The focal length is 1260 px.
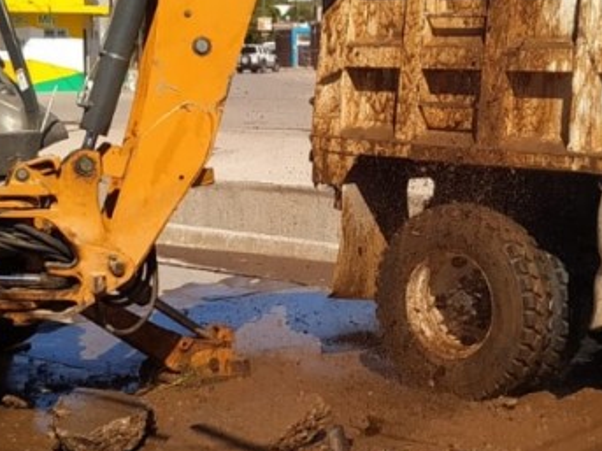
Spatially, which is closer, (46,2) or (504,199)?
(504,199)

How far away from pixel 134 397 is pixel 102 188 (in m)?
1.08

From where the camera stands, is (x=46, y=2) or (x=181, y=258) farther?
(x=46, y=2)

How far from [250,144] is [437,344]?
44.7 ft

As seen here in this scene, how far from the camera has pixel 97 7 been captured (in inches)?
1664

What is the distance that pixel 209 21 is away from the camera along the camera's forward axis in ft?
20.8

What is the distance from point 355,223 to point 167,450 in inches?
88.3

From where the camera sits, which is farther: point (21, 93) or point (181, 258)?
point (181, 258)

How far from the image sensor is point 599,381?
7226 mm

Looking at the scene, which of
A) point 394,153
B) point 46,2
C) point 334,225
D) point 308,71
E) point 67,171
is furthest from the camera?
point 308,71

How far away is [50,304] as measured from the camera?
624 centimetres

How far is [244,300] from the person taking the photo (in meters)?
9.69

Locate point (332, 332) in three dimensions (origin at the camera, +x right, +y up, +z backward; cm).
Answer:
(22, -73, -854)

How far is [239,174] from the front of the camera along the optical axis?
1589cm

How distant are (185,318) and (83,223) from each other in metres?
1.11

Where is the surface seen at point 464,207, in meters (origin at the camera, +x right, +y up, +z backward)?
(0.91, 0.10, -6.98)

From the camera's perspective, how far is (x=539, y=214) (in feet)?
23.0

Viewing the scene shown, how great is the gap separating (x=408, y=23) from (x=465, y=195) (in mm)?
1042

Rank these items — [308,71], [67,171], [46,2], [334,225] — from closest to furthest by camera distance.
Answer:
[67,171] → [334,225] → [46,2] → [308,71]

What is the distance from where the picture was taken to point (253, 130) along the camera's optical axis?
23.8 m

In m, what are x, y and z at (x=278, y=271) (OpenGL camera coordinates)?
(-0.20, -0.40, -11.02)

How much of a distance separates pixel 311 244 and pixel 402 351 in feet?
14.7

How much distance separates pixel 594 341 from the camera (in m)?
8.00
